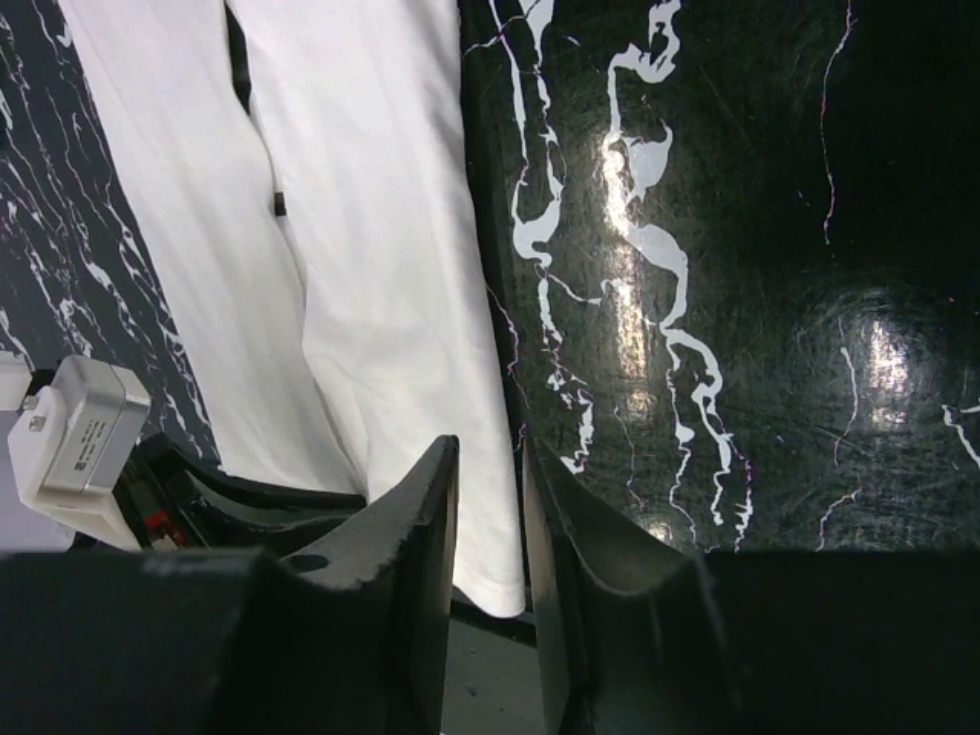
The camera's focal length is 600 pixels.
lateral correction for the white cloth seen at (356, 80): left
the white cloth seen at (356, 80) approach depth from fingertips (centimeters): 14.8
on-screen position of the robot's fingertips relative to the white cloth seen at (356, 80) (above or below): below
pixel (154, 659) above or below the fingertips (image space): below
